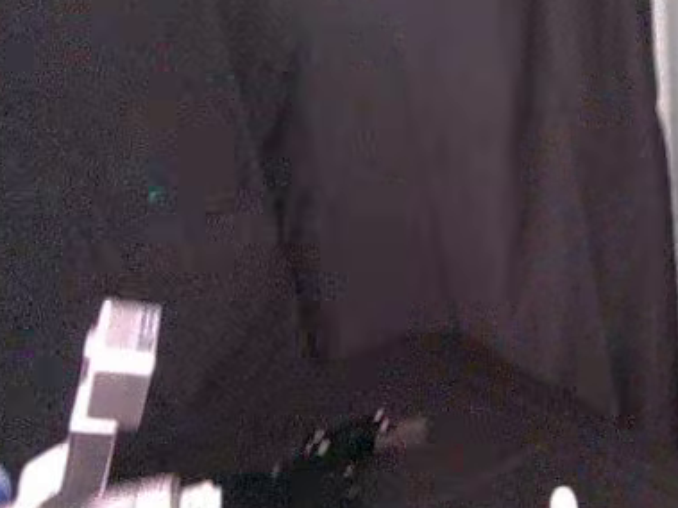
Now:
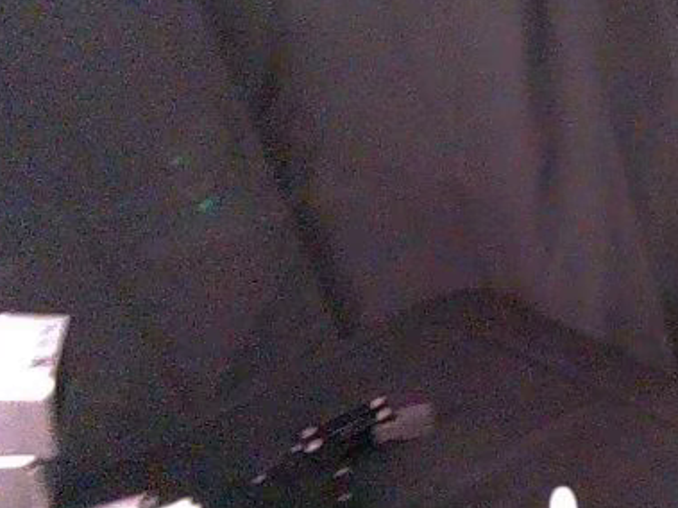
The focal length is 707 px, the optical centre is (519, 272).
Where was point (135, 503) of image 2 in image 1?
[169, 479]
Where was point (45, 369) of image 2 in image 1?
[150, 347]
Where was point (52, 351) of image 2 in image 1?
[153, 332]
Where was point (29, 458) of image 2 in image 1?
[114, 425]
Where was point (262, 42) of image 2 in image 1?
[277, 83]
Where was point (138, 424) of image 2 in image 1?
hidden
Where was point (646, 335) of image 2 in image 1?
[594, 388]
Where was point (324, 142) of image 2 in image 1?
[321, 180]
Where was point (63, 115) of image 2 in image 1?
[85, 128]
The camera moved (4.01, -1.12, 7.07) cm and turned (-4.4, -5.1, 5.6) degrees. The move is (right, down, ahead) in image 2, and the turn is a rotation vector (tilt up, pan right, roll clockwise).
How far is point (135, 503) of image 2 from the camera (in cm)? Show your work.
Same point in image 1: (169, 479)
Lens distortion: small
With the camera's turn undone = (169, 479) rotated by (4.4, 5.1, -5.6) degrees = (268, 443)
Disparity in x = 268 - 135 = 133 px
Pixels from centre = 268 - 519 = -251 px
Depth = (focal length * move right - pixels from centre * move ahead) / disparity = (707 * 4.01 - (-251) * 7.07) / 133 = (2835.07 - (-1774.57)) / 133 = 4609.64 / 133 = 34.7 cm
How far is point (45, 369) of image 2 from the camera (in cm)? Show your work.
Same point in image 1: (150, 347)
Lens distortion: small
With the camera's turn undone = (150, 347) rotated by (4.4, 5.1, -5.6) degrees = (235, 322)
Disparity in x = 235 - 45 = 190 px
Pixels from centre = 235 - 519 = -284 px
Depth = (focal length * move right - pixels from centre * move ahead) / disparity = (707 * 4.01 - (-284) * 7.07) / 190 = (2835.07 - (-2007.88)) / 190 = 4842.95 / 190 = 25.5 cm
